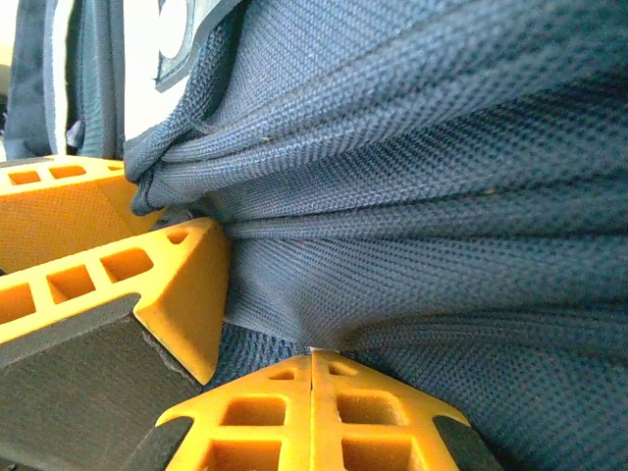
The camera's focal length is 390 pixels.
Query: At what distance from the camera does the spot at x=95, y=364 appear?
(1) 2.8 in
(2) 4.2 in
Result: 1
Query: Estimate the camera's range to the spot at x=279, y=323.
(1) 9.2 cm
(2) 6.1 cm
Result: 1
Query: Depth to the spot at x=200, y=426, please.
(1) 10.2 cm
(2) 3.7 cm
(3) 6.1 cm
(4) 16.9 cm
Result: 3
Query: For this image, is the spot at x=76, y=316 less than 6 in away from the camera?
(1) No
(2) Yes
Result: 2
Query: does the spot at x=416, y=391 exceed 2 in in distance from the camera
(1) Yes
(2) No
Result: 1
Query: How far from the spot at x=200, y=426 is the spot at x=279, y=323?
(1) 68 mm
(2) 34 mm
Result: 2
